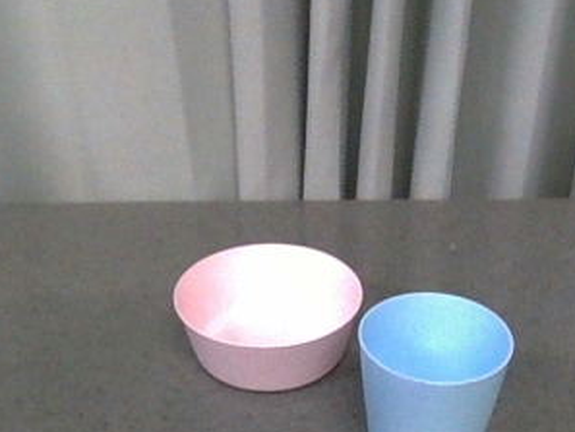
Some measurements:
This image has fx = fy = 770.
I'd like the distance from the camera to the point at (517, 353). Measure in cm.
50.8 cm

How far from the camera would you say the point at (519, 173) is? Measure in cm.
72.3 cm

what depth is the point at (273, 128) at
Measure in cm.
68.7 cm

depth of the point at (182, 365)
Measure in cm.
49.9 cm

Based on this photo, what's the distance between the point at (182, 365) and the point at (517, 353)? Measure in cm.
22.3 cm

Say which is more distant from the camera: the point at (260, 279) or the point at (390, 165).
The point at (390, 165)

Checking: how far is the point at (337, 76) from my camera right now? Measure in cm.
65.8 cm

